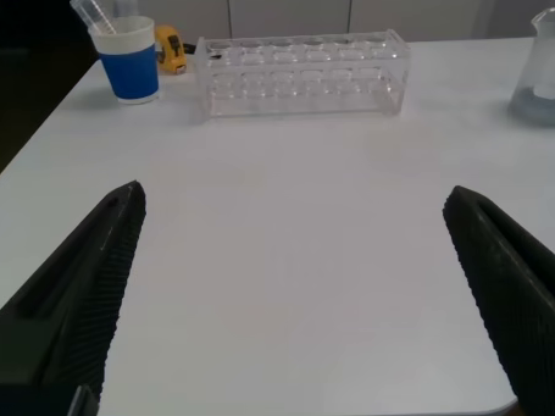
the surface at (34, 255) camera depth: 30.6 centimeters
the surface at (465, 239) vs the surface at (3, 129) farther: The surface at (3, 129)
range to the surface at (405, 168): 39.0 centimeters
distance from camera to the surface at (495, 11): 111.8 centimeters
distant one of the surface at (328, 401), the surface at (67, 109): The surface at (67, 109)
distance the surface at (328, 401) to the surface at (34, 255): 25.0 centimeters
